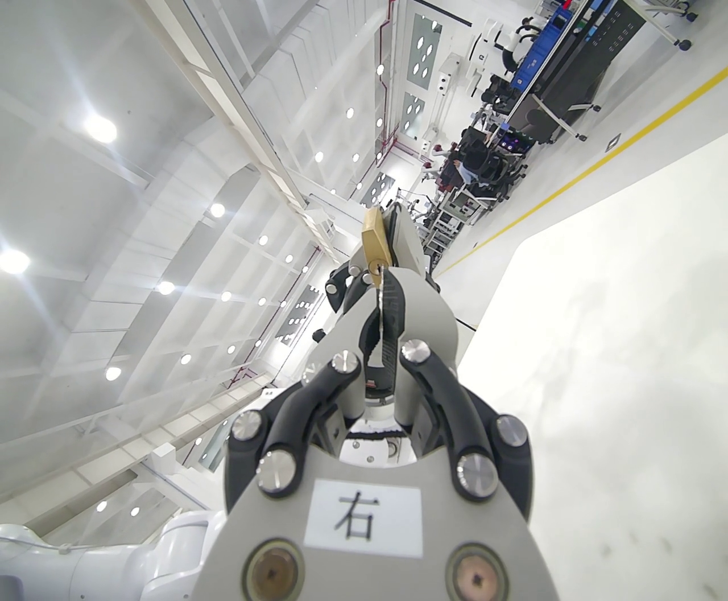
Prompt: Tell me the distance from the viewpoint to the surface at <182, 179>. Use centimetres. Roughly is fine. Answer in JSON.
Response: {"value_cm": 348}

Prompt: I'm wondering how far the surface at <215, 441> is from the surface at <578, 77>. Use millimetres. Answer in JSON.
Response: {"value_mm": 9129}

